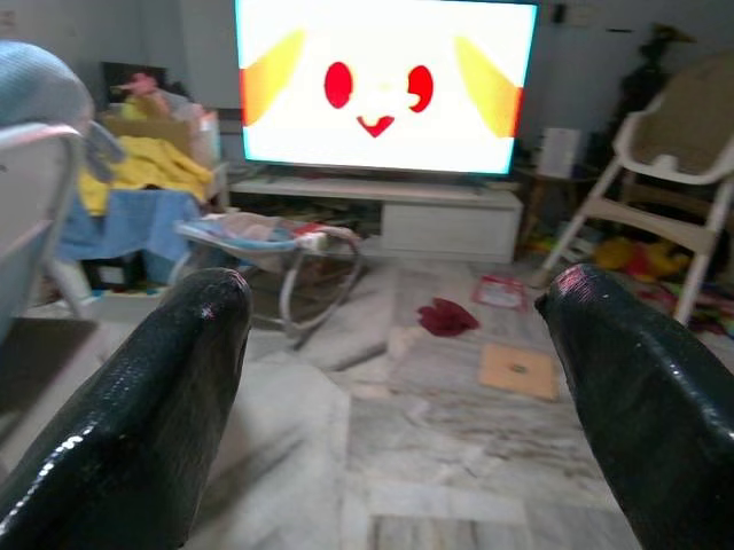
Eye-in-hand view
the spot at (371, 377) depth (millimeters)	1304
straight-line distance the spot at (352, 421) to the spot at (37, 116) (millimeters)	886
point-to-point distance the spot at (367, 493)–the spot at (371, 377) (millimeters)	374
the spot at (701, 383) / the spot at (635, 437) distance (millimeters)	14
sensor-to-spot at (367, 493) distance (millimeters)	969
distant one of the spot at (37, 116), the spot at (635, 437)	spot at (37, 116)
the spot at (352, 421) depth (millimeters)	1148
deeper of the spot at (543, 527) and the spot at (701, 383)	spot at (543, 527)
